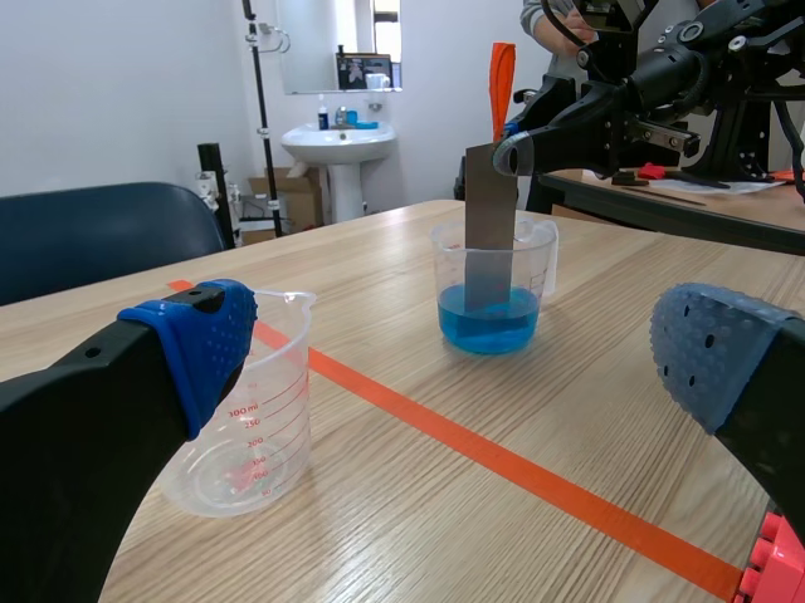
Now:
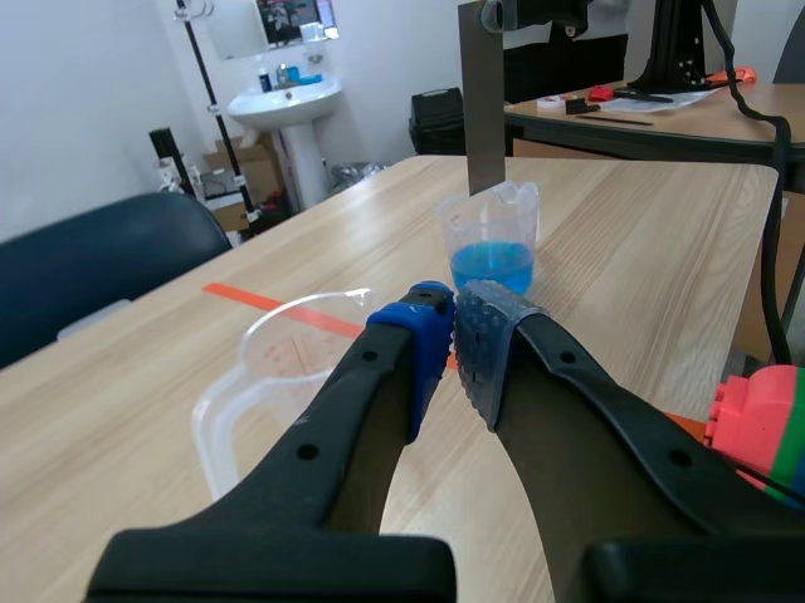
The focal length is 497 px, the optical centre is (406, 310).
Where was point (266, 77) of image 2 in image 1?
[324, 116]
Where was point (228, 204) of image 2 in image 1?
[261, 228]
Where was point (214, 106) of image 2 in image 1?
[264, 129]
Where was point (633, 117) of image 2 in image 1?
[684, 196]
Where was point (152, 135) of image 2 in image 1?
[200, 147]
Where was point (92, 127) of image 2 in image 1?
[148, 132]
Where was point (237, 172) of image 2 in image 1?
[273, 196]
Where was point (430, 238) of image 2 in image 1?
[432, 274]
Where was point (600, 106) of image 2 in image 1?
[649, 182]
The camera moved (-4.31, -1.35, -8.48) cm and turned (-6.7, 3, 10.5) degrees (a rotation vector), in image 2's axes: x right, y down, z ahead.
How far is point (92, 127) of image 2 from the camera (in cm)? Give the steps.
Same point in image 1: (148, 132)
Lens distortion: small
Corrected for the turn = (148, 132) rotated by (6.7, -3, -10.5) degrees = (65, 114)
Shift in x = 65 - 92 = -27 px
Pixels from centre = 65 - 406 = -341 px
Depth = (focal length * move right - pixels from centre * move ahead) / shift = (497 * (-4.31) - (-341) * (-8.48)) / (-27) = (-2142.07 - 2891.68) / (-27) = -5033.75 / (-27) = 186.4 cm
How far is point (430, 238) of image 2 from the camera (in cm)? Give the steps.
Same point in image 1: (432, 274)
Lens distortion: small
Corrected for the turn = (432, 274) rotated by (6.7, -3, -10.5) degrees = (394, 213)
Shift in x = 394 - 430 = -36 px
Pixels from centre = 394 - 406 = -12 px
Depth = (focal length * move right - pixels from centre * move ahead) / shift = (497 * (-4.31) - (-12) * (-8.48)) / (-36) = (-2142.07 - 101.76) / (-36) = -2243.83 / (-36) = 62.3 cm
